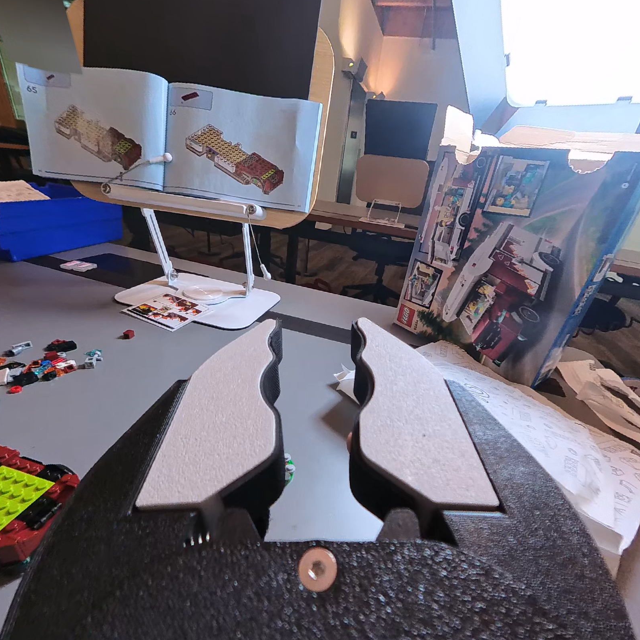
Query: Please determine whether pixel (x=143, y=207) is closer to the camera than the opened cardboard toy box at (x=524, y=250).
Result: No.
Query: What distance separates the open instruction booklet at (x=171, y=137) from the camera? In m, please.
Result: 0.417
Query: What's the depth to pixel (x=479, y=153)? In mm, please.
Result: 407
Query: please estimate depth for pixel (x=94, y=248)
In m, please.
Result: 0.716
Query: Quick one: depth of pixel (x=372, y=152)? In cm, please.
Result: 160.3
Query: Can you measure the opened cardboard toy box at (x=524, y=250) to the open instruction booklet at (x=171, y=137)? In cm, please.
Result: 44.6
